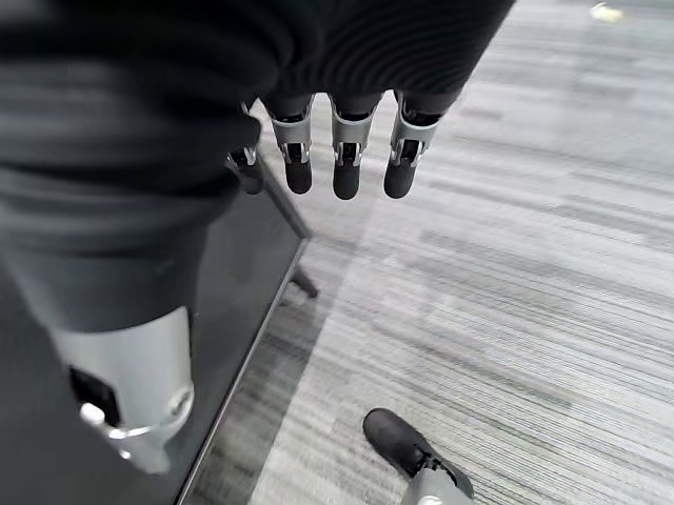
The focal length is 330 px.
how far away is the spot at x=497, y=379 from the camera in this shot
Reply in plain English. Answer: It's roughly 54.7 cm from the lens.
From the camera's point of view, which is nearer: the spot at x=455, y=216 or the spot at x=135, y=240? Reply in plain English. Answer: Going with the spot at x=135, y=240.
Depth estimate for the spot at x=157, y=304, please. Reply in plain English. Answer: About 6.6 cm.
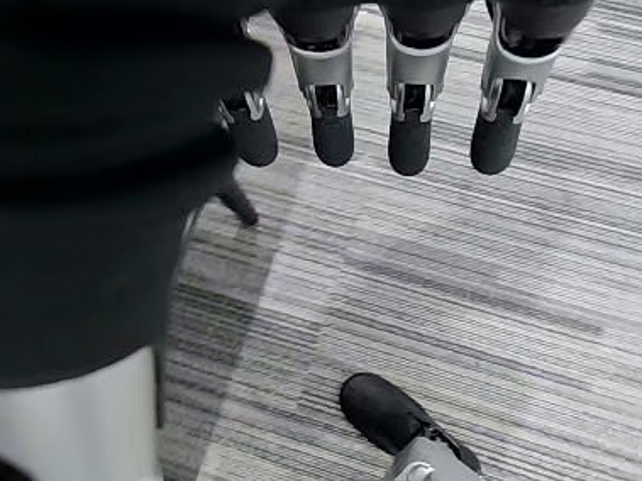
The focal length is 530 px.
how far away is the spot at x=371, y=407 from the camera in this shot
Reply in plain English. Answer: It's roughly 58.6 cm from the lens.
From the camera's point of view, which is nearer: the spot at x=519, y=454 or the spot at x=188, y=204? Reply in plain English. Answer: Going with the spot at x=188, y=204.
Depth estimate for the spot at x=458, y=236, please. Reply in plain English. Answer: About 66.2 cm.
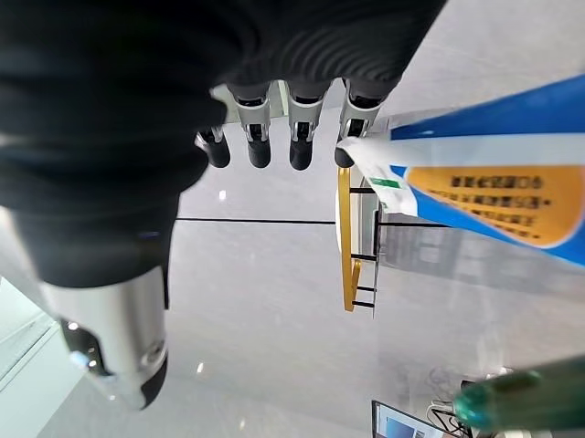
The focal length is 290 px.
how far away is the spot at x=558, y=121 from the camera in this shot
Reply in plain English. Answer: It's roughly 9.0 cm from the lens.
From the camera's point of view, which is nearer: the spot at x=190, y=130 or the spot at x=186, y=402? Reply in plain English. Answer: Going with the spot at x=190, y=130.
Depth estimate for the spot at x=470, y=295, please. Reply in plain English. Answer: About 57.2 cm.
